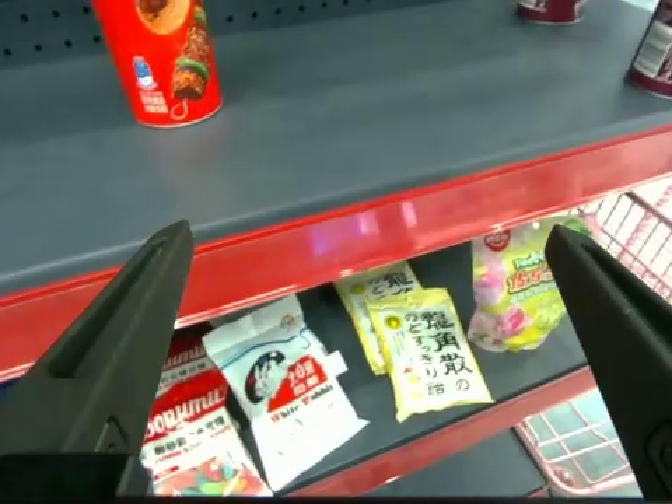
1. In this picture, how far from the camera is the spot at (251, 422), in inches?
Roughly 22.8 in from the viewpoint.
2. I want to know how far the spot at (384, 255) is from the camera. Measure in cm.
Estimated at 27.5 cm.
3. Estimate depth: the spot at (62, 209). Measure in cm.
It's about 26.7 cm away.
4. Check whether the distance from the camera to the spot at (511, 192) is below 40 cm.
Yes.
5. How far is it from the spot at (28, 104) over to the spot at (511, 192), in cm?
My estimate is 38.0 cm.
